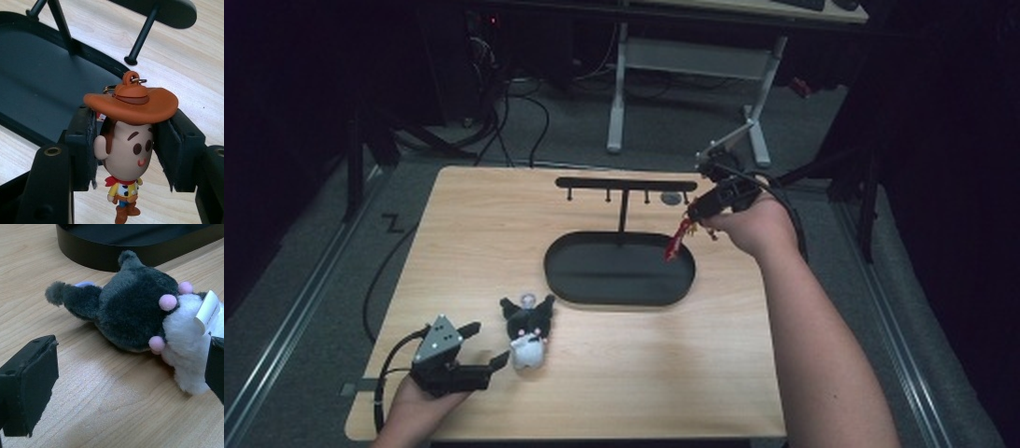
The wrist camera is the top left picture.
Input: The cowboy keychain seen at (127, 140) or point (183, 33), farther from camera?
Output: point (183, 33)
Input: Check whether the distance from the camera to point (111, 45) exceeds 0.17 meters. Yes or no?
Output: yes
